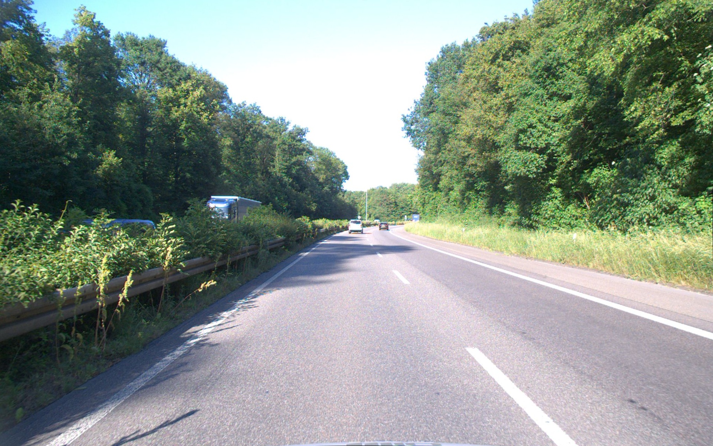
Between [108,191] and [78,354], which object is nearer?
[78,354]

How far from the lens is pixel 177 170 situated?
72073 millimetres

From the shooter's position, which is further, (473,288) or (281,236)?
(281,236)

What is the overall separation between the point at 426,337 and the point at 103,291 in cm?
413

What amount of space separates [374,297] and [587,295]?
4.62 m

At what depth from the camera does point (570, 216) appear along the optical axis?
32214 mm

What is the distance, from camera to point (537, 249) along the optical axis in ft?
87.2

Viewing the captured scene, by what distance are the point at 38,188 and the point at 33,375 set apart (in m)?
38.6

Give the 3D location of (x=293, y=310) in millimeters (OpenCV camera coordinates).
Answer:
(-1204, 1527, 10577)

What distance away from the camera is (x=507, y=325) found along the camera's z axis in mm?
9233

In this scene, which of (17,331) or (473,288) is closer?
(17,331)

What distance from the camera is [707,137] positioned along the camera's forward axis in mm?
21889

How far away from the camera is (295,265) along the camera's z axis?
2120cm

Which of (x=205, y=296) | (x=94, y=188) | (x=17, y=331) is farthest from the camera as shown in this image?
(x=94, y=188)

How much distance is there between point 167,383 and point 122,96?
172 feet

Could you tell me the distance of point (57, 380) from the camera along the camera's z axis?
222 inches

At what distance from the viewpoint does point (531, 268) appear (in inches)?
812

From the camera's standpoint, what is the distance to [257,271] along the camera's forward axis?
17020 mm

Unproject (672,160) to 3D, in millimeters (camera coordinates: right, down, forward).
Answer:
(11735, -2123, 22696)

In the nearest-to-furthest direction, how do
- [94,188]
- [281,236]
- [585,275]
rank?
[585,275]
[281,236]
[94,188]

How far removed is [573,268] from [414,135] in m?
58.8

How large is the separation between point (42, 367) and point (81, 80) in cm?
5357

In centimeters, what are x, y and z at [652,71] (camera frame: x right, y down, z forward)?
(998, -485, 2061)
